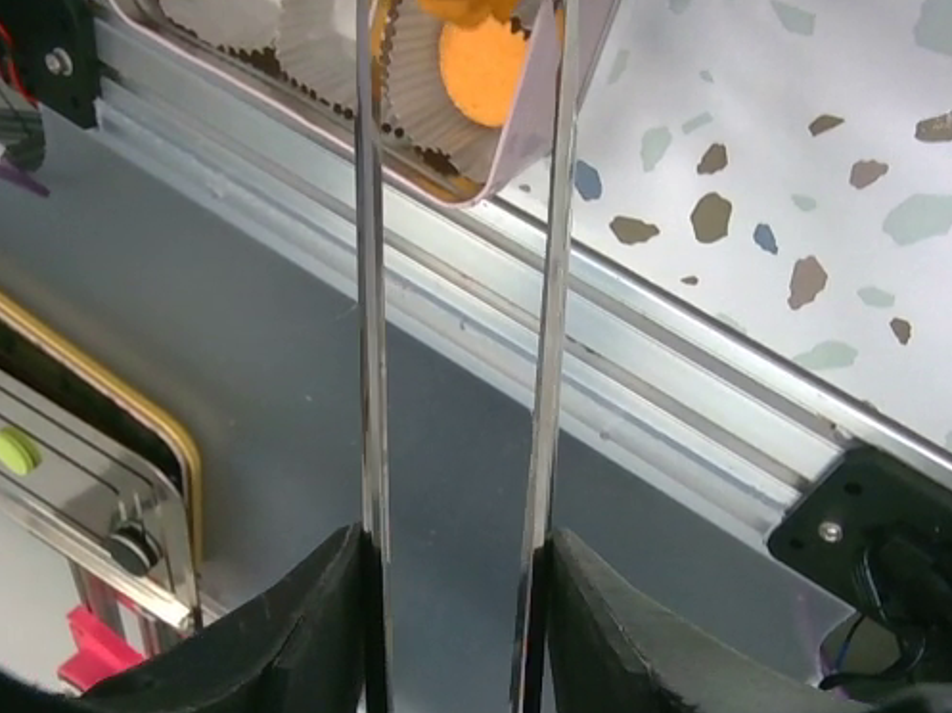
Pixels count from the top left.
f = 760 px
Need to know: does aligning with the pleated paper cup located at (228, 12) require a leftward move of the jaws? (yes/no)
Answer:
yes
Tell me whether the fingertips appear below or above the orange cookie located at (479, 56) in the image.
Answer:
below
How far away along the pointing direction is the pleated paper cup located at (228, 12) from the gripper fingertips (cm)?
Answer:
24.7 cm
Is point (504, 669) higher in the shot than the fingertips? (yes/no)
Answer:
no
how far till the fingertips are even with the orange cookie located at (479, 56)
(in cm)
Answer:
19.6 cm
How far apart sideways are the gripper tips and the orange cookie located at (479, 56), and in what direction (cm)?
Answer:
0.7 cm right
